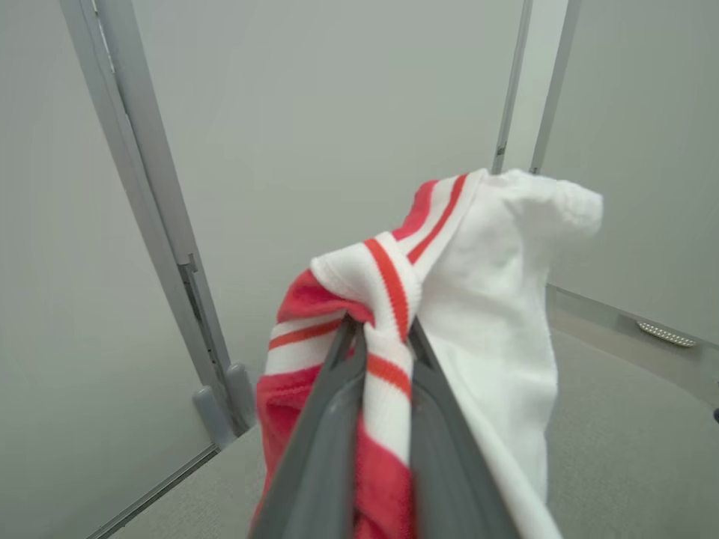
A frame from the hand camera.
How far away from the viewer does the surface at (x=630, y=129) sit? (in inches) 26.4 inches
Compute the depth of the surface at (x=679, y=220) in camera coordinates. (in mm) 664 millimetres
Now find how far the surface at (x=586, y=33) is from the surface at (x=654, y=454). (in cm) 75.7 centimetres
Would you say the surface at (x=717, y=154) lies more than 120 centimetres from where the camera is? no
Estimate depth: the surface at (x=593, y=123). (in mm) 720 millimetres
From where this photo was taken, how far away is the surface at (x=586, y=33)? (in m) 0.686 metres
